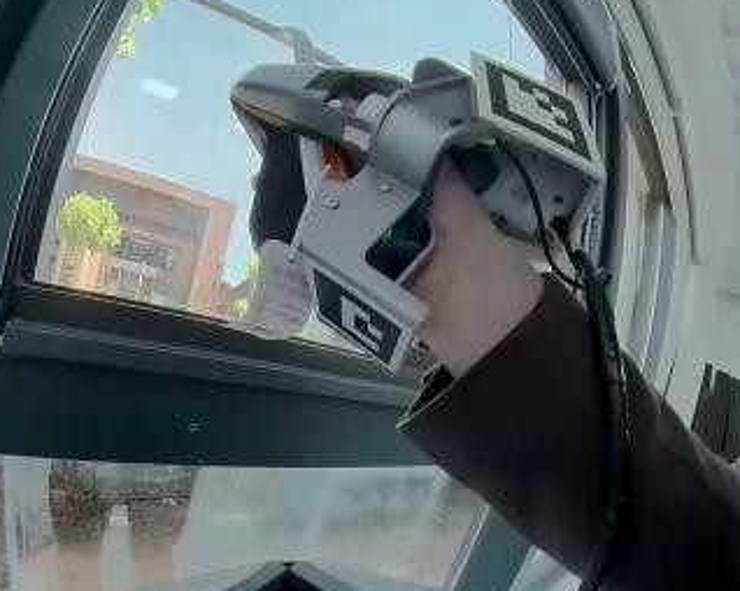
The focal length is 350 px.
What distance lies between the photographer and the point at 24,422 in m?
0.132

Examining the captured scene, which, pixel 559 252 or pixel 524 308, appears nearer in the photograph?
pixel 524 308

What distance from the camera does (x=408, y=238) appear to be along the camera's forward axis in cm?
15.3

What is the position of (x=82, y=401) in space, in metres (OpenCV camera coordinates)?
(-0.169, 0.055, 0.157)

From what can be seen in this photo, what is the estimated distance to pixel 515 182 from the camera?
18.1cm

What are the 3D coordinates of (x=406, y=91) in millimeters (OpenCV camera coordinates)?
(17, -83, 145)

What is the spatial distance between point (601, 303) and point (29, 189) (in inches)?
11.75

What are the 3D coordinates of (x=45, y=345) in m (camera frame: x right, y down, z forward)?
(-0.174, 0.017, 0.141)

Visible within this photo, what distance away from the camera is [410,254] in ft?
0.500

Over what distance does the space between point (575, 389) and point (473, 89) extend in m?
0.136

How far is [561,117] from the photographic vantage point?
167mm

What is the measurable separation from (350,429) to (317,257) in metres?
0.215

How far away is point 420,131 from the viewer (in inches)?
5.60

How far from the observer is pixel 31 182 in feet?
0.482

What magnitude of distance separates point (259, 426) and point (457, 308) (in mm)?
173

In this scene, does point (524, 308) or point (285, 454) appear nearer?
point (524, 308)

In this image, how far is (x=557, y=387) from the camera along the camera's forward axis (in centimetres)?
14.9

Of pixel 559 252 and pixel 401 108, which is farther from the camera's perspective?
pixel 559 252

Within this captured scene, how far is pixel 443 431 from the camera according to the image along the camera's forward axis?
163 millimetres

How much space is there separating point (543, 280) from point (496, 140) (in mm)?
64

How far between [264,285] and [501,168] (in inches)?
5.10
